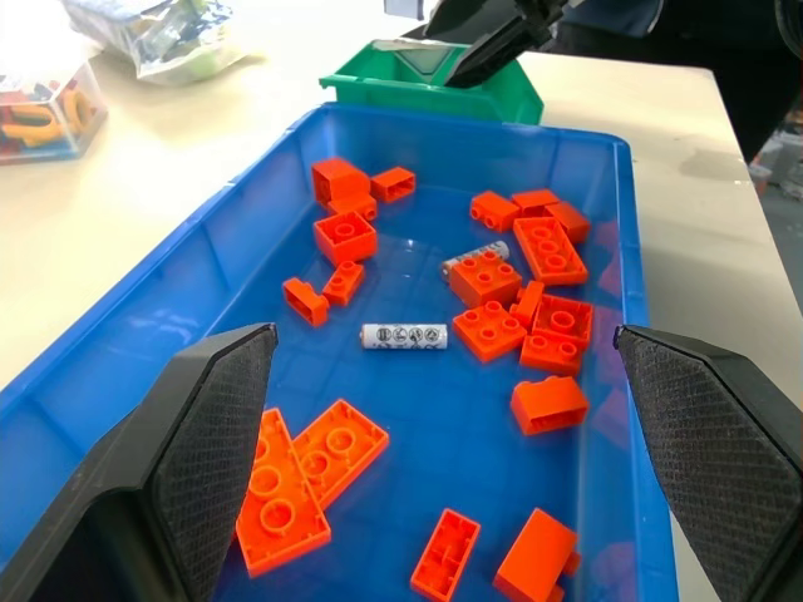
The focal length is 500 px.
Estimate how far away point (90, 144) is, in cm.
47.7
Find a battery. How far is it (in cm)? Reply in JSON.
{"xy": [374, 335], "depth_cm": 26.0}
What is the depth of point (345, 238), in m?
0.309
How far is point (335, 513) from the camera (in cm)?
20.3
